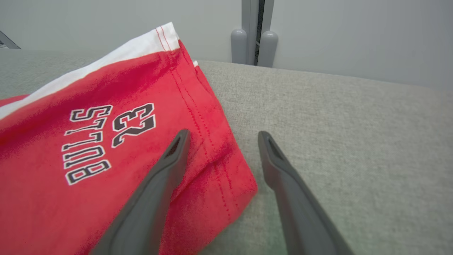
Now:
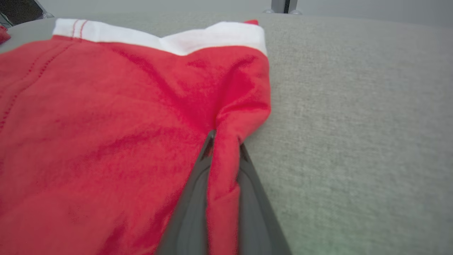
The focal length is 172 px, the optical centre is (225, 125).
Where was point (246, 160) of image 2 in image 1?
moved
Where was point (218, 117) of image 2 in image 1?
moved
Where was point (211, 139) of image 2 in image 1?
moved
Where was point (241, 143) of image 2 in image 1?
moved
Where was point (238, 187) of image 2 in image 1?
moved
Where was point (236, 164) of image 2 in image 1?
moved
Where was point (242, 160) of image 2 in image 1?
moved
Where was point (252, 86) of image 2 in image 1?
moved
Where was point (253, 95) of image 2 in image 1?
moved
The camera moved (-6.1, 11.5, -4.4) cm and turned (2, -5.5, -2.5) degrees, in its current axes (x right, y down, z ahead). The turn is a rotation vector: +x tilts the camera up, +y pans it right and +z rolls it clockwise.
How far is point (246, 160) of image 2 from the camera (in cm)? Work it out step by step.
Same point in image 1: it moved, so can't triangulate
Depth by eye ≈ 8.1 cm
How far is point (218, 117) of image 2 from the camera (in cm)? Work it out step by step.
Same point in image 1: it moved, so can't triangulate
Depth by eye ≈ 9.8 cm
